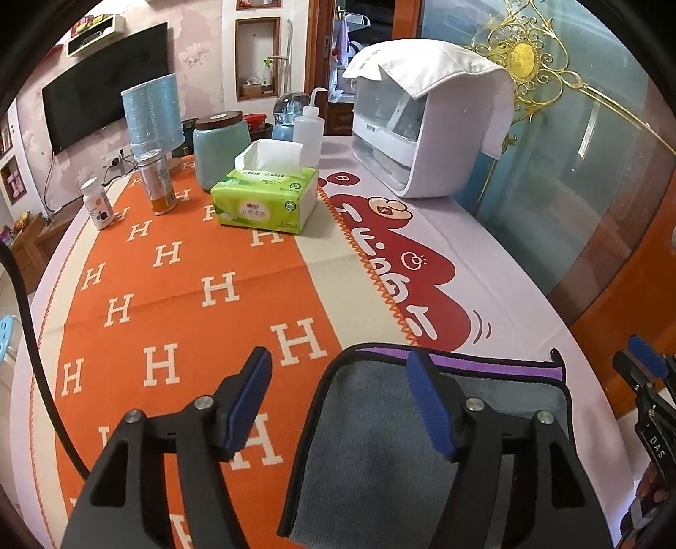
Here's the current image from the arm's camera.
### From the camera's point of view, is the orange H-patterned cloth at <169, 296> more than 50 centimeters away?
Nope.

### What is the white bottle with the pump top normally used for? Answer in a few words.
dispensing liquid

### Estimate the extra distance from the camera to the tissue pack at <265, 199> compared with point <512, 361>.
Estimated 7.7 centimeters.

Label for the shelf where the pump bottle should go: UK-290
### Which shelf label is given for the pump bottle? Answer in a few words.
UK-290

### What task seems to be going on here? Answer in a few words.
handling or folding a cloth

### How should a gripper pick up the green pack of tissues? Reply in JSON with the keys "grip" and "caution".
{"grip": "hold it gently by its sides", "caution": "avoid squashing the pack or pulling on the tissue sticking out"}

